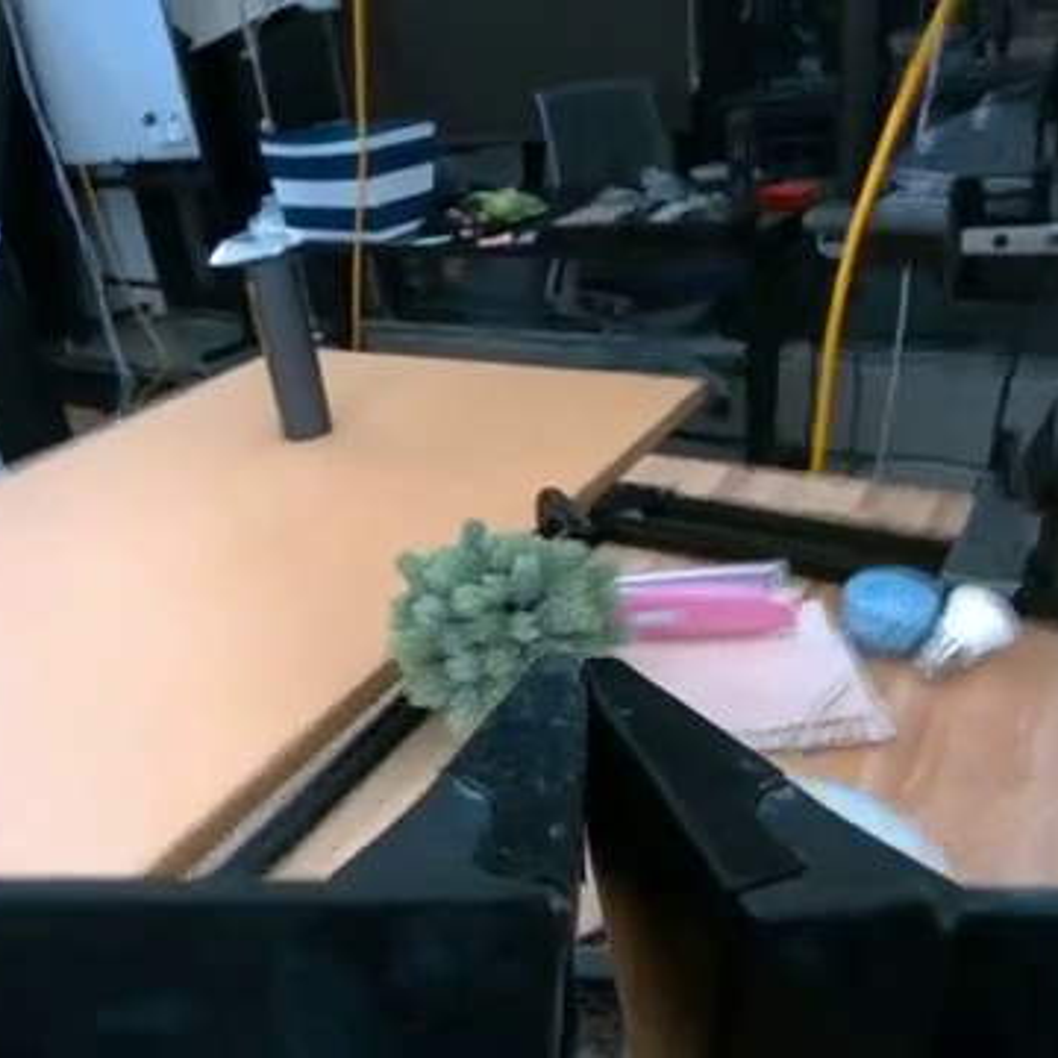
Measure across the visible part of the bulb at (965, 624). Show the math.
Real size ≈ 6.5 cm
Endpoints: (922, 648), (1007, 602)
Apparent size = √((1007 − 922)² + (648 − 602)²) = 97 px
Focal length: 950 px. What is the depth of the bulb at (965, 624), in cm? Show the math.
Depth = focal length × real size ÷ apparent size = 950 × 6.5 ÷ 97 = 63.7 cm
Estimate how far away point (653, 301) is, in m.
3.16
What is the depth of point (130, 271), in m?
4.64
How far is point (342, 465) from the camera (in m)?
1.09
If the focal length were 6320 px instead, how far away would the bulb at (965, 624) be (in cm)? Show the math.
Depth = focal length × real size ÷ apparent size = 6320 × 6.5 ÷ 97 = 423.5 cm
